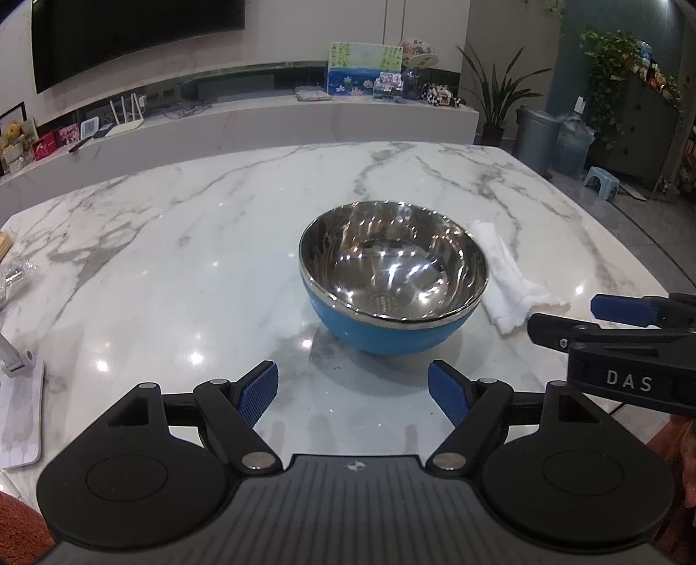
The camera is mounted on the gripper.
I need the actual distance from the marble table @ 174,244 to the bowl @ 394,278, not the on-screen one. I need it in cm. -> 24.6 centimeters.
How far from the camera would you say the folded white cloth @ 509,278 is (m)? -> 0.278 meters.
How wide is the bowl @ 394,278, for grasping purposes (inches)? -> 4.6 inches.
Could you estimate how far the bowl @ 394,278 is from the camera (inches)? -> 9.7 inches.
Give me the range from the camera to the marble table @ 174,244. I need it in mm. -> 321 millimeters.
